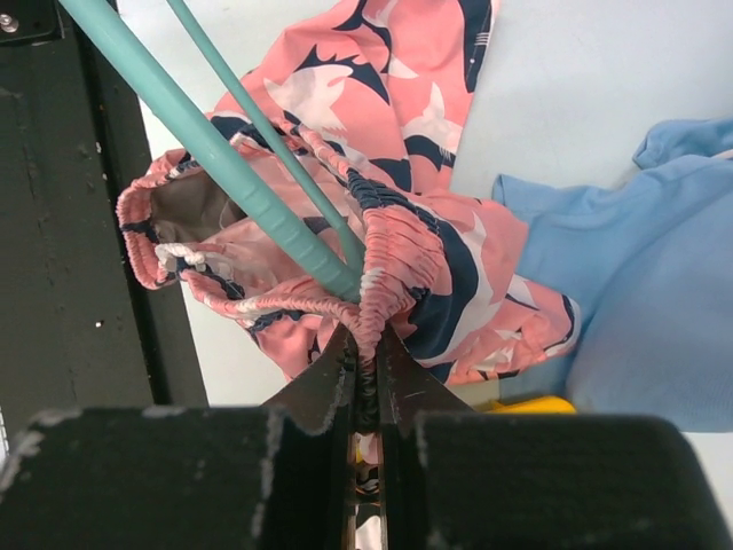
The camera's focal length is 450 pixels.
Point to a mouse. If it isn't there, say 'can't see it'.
can't see it

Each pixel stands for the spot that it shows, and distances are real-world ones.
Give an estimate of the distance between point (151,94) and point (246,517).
My estimate is 0.123 meters.

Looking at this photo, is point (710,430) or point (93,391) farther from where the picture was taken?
Point (93,391) is further away.

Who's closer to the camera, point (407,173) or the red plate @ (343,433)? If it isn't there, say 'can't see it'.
can't see it

